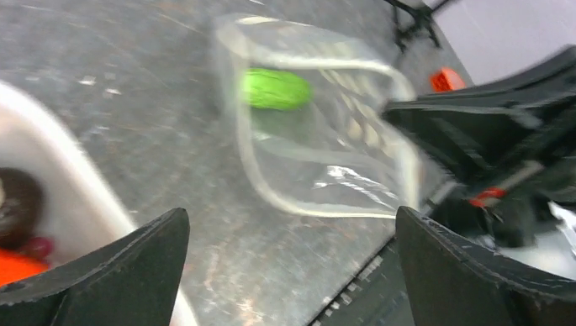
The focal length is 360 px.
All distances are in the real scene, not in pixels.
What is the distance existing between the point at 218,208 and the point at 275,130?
11.7 cm

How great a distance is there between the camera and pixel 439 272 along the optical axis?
102 millimetres

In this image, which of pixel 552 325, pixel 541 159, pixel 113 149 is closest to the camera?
pixel 552 325

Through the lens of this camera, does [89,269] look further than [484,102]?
No

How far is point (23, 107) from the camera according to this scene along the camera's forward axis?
0.702 feet

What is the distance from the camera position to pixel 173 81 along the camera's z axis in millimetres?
416

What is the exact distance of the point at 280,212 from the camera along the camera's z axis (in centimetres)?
43.2

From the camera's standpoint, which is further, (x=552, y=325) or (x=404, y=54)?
(x=404, y=54)

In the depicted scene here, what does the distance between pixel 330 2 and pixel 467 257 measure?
0.554 metres

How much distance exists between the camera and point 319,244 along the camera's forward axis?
1.460 feet

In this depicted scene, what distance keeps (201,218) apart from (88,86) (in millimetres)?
177

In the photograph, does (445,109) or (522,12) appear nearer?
(445,109)

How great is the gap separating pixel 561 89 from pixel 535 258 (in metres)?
0.568

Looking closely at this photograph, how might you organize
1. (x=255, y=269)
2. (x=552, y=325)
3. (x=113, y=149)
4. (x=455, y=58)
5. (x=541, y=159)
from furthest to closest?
(x=455, y=58) → (x=255, y=269) → (x=113, y=149) → (x=541, y=159) → (x=552, y=325)

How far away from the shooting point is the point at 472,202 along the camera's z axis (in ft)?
0.809

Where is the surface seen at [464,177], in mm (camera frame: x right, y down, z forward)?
(124, 10, 252)

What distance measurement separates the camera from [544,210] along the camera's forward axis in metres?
0.423

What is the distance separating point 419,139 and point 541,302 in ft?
0.680

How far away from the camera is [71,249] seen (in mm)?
321

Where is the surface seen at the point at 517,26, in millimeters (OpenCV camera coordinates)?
(402, -239, 628)

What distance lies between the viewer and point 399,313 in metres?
0.468

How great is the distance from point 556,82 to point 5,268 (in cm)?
36.4

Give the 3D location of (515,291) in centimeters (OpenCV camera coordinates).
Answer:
(4.3, 2.5, 6.7)
